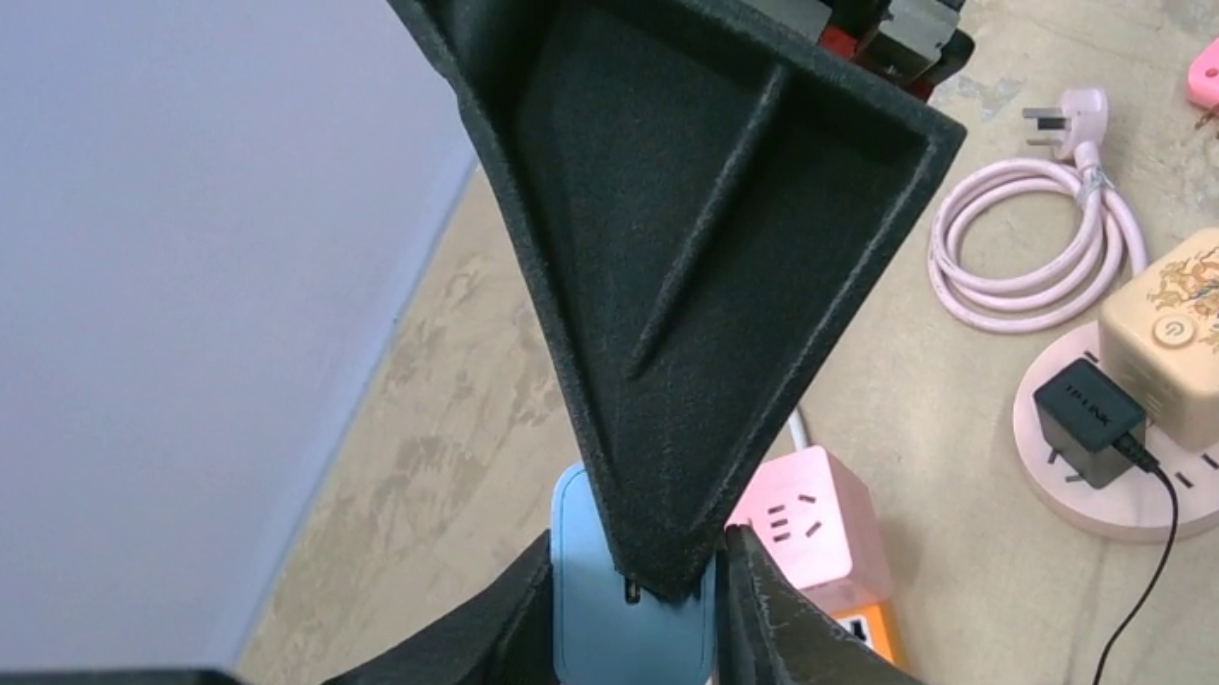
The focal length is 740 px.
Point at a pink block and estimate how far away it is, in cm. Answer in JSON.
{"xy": [805, 506], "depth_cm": 31.1}
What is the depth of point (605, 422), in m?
0.113
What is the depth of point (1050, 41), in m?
0.442
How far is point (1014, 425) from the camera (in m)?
0.344
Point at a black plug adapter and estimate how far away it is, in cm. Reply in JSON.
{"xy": [1091, 418], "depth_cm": 28.3}
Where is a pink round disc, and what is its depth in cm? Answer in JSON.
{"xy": [1122, 512], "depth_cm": 30.9}
